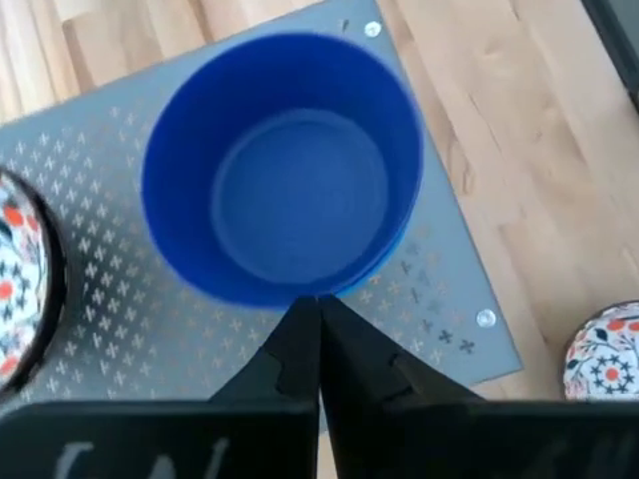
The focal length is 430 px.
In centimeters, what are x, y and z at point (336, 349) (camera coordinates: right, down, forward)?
(0.3, 2.1, 8.2)

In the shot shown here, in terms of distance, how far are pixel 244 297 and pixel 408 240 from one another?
9.7 centimetres

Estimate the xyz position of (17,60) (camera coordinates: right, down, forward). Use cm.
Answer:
(-31.7, -18.9, 42.4)

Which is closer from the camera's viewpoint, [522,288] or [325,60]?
[325,60]

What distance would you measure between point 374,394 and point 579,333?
32.7 cm

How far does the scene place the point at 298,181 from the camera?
0.714 feet

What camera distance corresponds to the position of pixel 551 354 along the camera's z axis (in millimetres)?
375

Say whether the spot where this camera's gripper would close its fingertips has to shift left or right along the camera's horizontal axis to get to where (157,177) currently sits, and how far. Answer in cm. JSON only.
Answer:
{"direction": "left", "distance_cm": 7.3}

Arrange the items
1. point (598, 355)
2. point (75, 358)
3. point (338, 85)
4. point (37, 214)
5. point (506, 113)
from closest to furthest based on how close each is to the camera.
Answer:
point (37, 214) → point (338, 85) → point (75, 358) → point (598, 355) → point (506, 113)

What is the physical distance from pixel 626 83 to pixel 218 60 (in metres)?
0.38

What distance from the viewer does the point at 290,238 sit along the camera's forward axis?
0.21m

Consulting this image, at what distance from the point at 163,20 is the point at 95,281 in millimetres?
311

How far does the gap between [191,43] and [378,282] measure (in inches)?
13.00

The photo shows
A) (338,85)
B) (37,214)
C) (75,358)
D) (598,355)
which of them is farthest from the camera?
(598,355)

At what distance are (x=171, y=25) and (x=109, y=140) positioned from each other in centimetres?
23.7

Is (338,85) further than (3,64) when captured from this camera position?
No

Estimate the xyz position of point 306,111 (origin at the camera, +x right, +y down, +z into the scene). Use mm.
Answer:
(-7, -65, 221)

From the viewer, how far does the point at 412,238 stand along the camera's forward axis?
23.5 cm

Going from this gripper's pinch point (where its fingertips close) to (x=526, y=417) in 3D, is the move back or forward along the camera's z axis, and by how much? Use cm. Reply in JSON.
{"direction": "back", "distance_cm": 7.3}

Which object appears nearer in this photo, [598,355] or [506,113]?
[598,355]

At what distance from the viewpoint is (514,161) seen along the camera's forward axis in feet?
1.31

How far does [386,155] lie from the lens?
0.21 metres

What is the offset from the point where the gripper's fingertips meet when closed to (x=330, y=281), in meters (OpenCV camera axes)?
(0.005, -0.001, 0.086)

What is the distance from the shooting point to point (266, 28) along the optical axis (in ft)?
0.84

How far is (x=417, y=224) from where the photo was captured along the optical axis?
0.24m

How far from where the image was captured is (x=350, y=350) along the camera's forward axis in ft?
0.25

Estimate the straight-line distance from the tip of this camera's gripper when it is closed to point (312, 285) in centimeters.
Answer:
9.1
